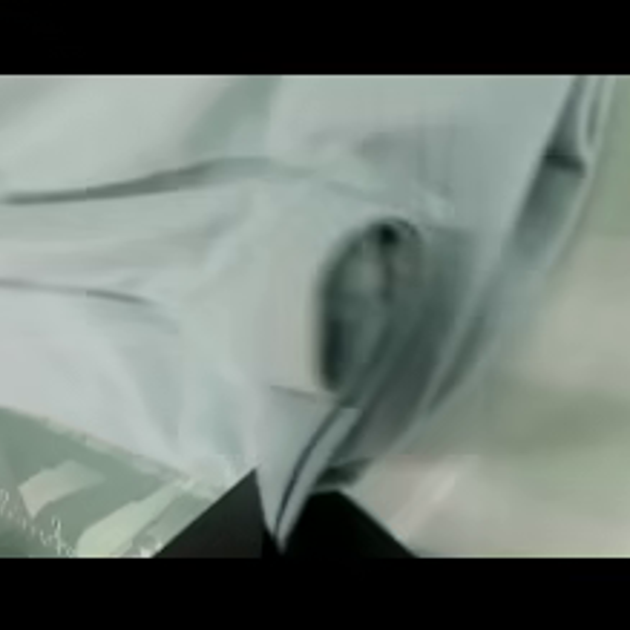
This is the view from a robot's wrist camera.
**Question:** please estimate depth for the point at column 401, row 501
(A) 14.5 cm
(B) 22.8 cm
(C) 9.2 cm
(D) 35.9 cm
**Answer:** B

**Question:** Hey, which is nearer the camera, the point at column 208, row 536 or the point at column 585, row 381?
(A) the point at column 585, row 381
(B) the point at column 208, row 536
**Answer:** B

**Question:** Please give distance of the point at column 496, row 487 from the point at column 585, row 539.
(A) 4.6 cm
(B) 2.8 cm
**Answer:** B

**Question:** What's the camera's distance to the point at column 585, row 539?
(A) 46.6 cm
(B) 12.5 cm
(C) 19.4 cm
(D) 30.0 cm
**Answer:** C

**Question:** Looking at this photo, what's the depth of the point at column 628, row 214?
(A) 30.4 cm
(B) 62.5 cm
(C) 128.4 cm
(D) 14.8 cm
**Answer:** D

